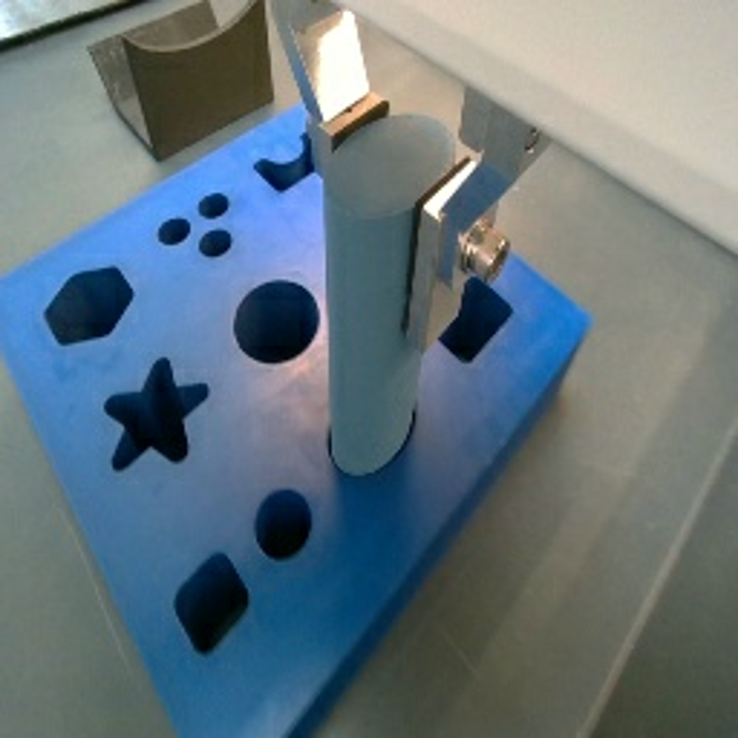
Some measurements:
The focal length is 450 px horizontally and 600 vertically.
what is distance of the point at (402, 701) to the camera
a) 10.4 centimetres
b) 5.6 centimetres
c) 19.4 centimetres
c
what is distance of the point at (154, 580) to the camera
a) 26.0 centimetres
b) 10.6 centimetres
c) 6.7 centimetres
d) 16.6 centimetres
d
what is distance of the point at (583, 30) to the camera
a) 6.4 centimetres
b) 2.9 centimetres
a
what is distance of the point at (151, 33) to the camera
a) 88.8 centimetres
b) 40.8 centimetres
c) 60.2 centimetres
b
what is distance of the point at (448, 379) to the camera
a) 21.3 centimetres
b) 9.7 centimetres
a
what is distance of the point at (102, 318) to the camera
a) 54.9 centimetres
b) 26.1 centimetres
b
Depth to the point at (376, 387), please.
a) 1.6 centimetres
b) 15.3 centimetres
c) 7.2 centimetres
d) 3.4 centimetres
b
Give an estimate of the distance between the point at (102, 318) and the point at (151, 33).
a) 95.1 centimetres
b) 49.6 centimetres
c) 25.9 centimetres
c
